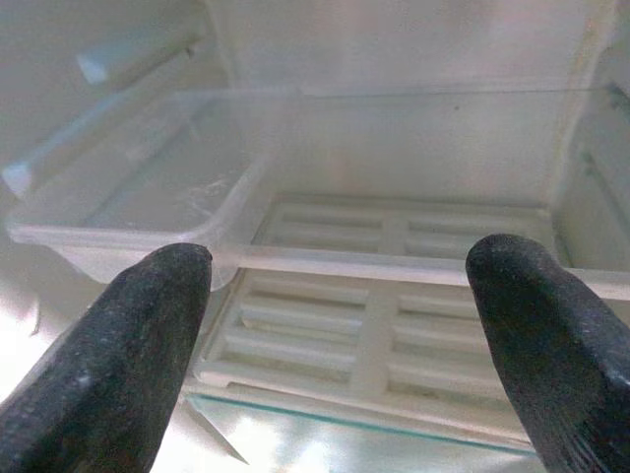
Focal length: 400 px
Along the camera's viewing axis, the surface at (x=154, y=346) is 3 inches out.
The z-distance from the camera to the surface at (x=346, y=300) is 14 inches.
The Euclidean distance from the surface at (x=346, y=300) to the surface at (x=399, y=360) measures 3 inches.
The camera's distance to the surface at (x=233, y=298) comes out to 15 inches.
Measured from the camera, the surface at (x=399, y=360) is 12 inches away.
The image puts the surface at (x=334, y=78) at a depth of 14 inches.
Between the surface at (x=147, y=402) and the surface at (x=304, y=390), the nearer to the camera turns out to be the surface at (x=147, y=402).
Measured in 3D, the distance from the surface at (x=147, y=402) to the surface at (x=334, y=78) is 13 inches.
